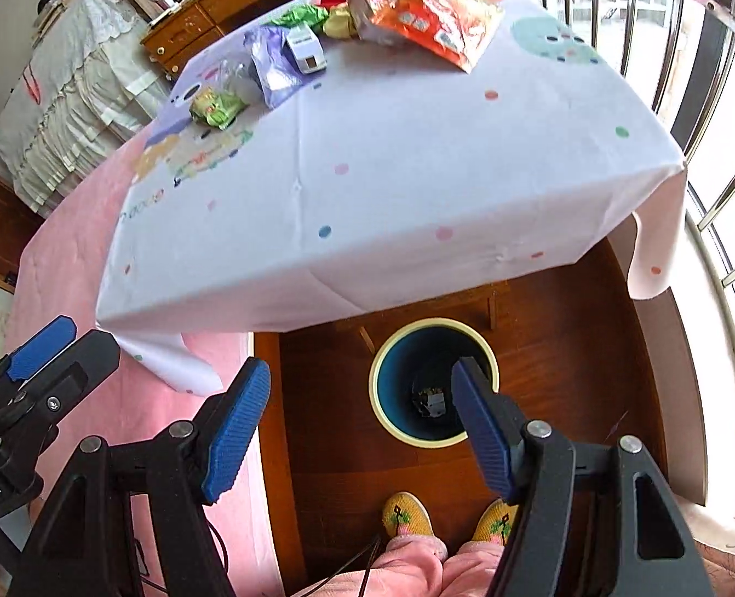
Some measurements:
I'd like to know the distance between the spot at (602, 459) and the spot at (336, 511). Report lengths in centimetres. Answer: ~92.6 cm
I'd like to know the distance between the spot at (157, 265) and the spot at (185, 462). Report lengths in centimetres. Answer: ~33.3 cm
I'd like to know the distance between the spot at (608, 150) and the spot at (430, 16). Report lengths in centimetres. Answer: ~21.5 cm
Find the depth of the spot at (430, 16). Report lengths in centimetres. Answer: ~24.4 cm
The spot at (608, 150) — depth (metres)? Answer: ~0.194 m
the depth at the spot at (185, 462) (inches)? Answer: ~2.6 in
